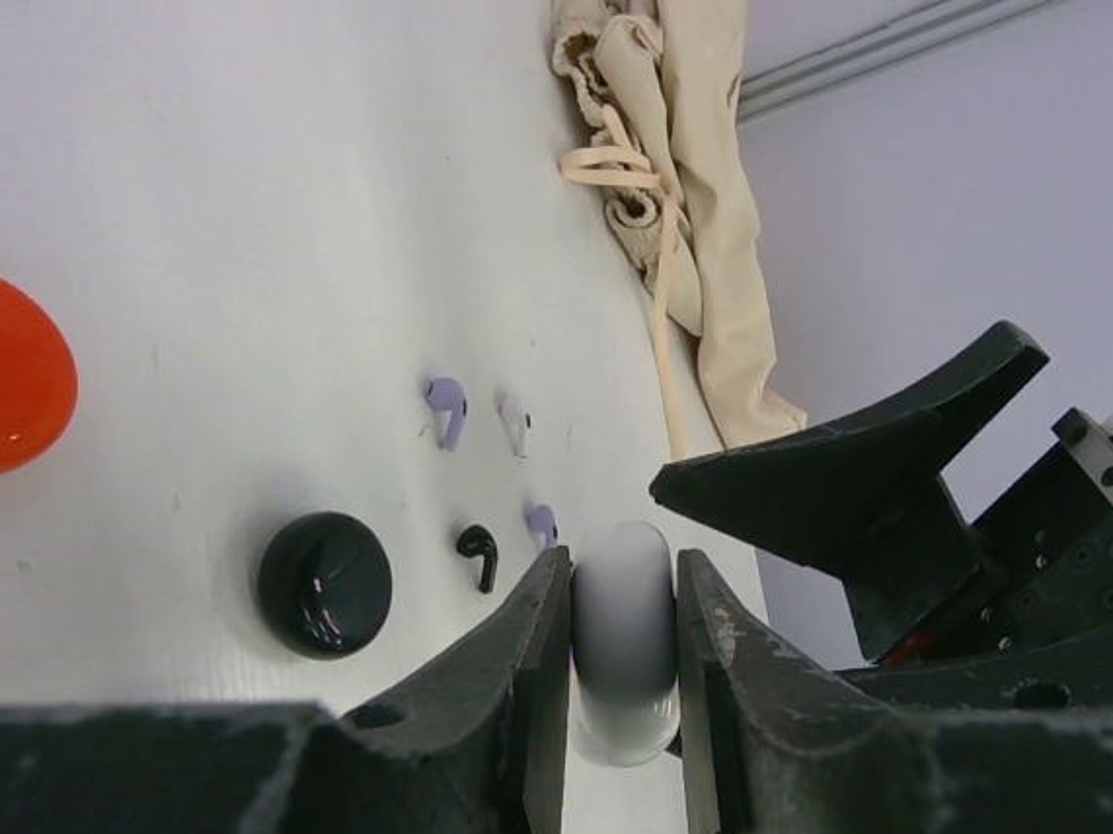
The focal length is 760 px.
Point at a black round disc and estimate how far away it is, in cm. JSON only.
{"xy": [326, 585], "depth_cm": 24.2}
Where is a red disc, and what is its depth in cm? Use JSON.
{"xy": [36, 361], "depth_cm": 17.7}
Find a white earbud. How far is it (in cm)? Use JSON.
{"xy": [517, 419], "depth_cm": 40.5}
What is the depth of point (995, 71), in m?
0.75
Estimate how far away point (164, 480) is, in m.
0.22
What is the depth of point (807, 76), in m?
0.81
